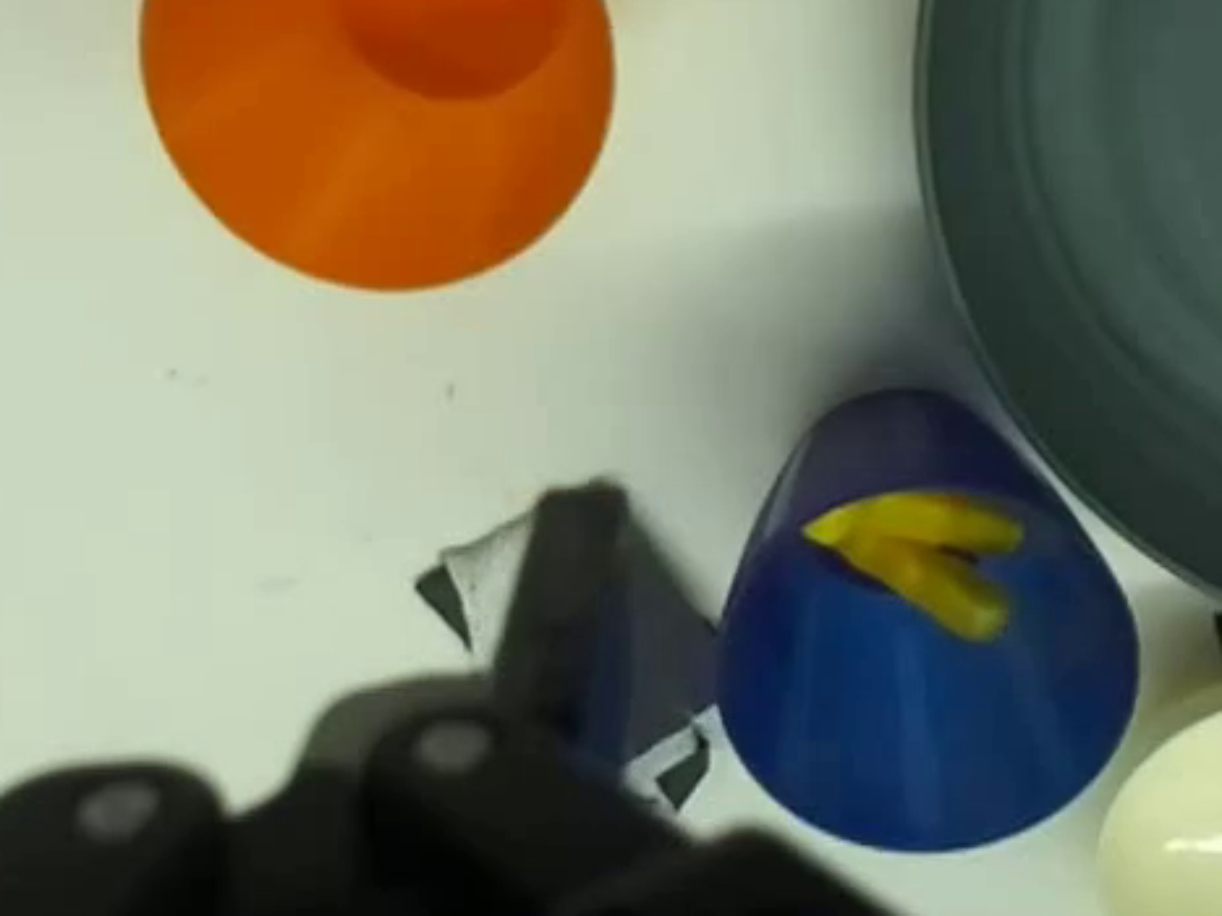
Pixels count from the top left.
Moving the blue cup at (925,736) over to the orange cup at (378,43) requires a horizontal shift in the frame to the left.
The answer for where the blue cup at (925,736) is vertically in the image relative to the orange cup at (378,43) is down.
